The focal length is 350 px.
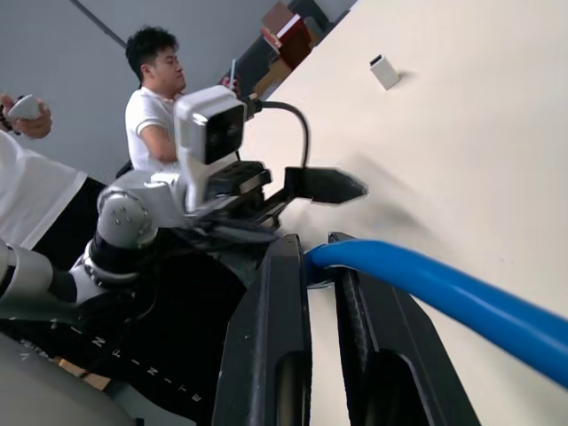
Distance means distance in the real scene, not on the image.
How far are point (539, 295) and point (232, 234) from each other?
0.187 meters

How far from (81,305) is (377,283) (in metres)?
0.369

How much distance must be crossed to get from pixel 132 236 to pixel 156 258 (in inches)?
1.89

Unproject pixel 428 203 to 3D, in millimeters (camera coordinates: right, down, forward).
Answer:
(113, -7, 265)

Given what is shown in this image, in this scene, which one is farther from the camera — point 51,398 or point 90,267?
point 90,267

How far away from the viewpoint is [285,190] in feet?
0.966

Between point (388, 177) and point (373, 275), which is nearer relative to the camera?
point (373, 275)

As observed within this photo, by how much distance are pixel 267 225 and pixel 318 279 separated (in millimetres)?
177

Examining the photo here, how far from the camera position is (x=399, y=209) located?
0.282 meters

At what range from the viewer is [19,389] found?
22.0 cm

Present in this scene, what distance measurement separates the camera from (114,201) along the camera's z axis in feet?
0.983

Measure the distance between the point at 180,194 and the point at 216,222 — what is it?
4.2 centimetres

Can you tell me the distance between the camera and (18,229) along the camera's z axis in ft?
2.326

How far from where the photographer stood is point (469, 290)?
0.165ft

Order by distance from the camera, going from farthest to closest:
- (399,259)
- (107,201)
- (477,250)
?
(107,201) > (477,250) > (399,259)

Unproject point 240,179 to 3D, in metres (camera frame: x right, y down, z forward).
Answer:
(-0.027, -0.023, 0.247)

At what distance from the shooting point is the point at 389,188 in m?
0.304

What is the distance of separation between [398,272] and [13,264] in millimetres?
358

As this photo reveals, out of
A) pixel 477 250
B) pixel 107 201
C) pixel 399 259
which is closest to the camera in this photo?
pixel 399 259

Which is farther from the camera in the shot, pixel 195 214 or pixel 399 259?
pixel 195 214

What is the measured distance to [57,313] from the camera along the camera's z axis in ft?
1.127

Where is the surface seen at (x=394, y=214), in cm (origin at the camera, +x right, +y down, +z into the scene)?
(9.3, 0.1, 28.3)

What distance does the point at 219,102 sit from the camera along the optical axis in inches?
8.99
